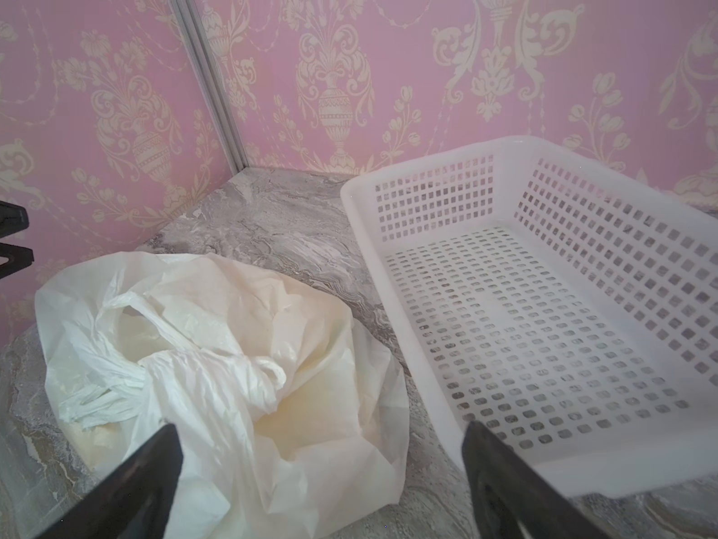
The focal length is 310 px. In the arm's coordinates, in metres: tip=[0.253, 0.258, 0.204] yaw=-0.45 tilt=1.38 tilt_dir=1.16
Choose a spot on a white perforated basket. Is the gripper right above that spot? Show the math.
White perforated basket: at (356, 197)
Where the gripper would land: below the picture
Error right in the picture ≈ 0.035 m
Error up in the picture ≈ 0.322 m
Picture right, in the arm's axes = (cos(yaw), sin(yaw)) = (cos(-0.45), sin(-0.45)) = (0.900, -0.435)
Picture up, in the arm's axes = (-sin(yaw), cos(yaw)) = (0.435, 0.900)
Move = error right × picture right + error up × picture up = 0.035 × (0.900, -0.435) + 0.322 × (0.435, 0.900) = (0.172, 0.275) m
Target = tip + move = (0.253, 0.258) + (0.172, 0.275) = (0.425, 0.533) m
Distance to move = √(0.172² + 0.275²) = 0.324 m
Lined up (within 0.02 m)? 0.324 ≥ 0.02, so no
